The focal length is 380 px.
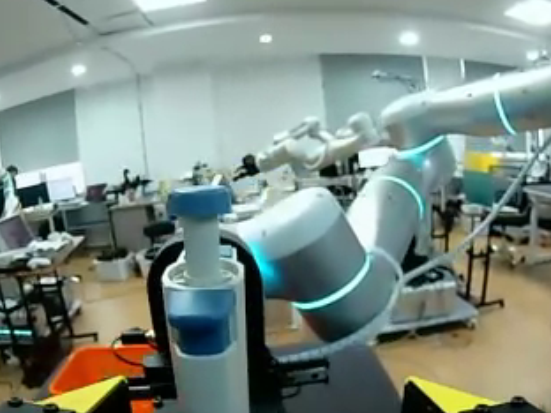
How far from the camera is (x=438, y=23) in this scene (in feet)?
11.756

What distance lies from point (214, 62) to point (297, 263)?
5.253m

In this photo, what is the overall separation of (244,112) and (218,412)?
5298 millimetres

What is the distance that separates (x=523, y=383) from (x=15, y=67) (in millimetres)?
5183

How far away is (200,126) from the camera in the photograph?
16.795ft

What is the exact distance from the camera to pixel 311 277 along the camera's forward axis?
0.357 metres

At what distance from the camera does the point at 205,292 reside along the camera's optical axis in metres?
0.100

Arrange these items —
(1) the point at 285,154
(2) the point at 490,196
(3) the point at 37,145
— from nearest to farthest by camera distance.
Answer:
(1) the point at 285,154 → (2) the point at 490,196 → (3) the point at 37,145

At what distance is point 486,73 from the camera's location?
5361mm

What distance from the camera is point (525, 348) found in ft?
5.739

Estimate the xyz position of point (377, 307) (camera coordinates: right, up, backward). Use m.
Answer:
(0.107, -0.105, -0.372)

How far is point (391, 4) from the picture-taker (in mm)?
3337

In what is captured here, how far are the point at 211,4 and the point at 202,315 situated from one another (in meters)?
3.681

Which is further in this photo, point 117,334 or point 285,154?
point 117,334

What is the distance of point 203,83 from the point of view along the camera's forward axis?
16.489ft

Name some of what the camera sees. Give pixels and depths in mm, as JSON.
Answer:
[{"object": "pipette", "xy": [209, 385], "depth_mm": 102}]

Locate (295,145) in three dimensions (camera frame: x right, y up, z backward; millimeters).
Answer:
(100, 300, -1828)

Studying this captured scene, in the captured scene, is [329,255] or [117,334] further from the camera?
[117,334]
